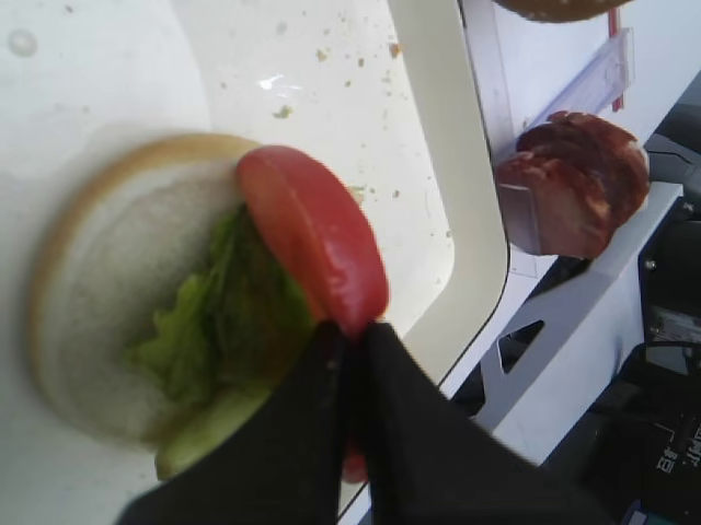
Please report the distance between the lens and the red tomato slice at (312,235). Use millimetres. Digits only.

112

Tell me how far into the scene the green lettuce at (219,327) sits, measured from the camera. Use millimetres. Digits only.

133

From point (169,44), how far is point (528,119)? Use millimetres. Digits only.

199

